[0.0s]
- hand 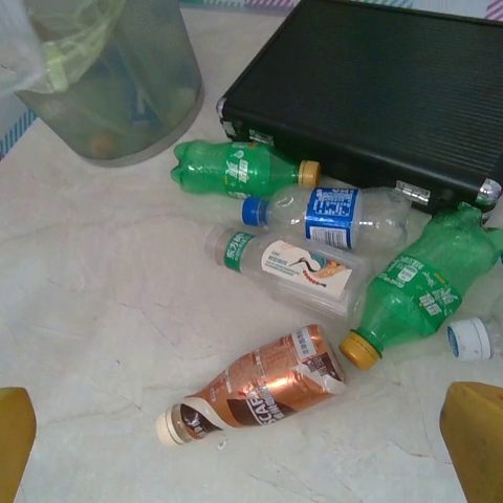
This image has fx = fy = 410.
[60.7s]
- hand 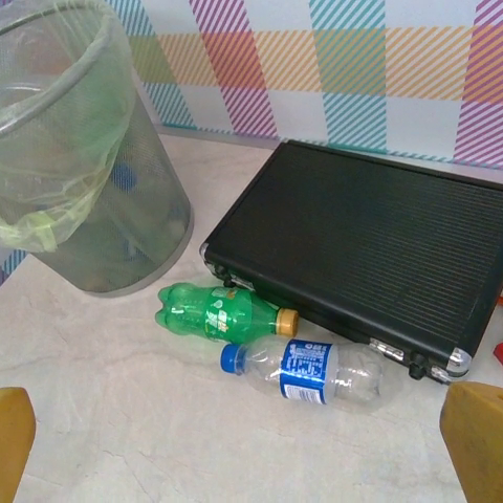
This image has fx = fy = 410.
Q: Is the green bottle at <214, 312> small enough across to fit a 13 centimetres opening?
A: Yep
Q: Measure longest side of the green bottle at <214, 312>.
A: 15.1 centimetres
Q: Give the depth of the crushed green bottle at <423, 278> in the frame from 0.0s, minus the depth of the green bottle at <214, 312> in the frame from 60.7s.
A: -12.1 centimetres
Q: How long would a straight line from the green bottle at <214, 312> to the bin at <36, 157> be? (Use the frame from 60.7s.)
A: 22.6 centimetres
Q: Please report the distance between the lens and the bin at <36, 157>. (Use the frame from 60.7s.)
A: 36.1 centimetres
